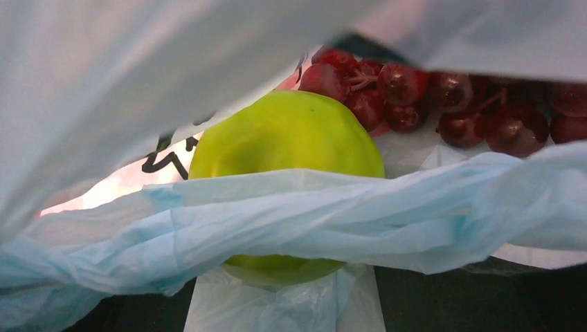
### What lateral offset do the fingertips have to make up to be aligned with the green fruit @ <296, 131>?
right 0.2 in

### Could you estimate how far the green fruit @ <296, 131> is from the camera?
~3.8 in

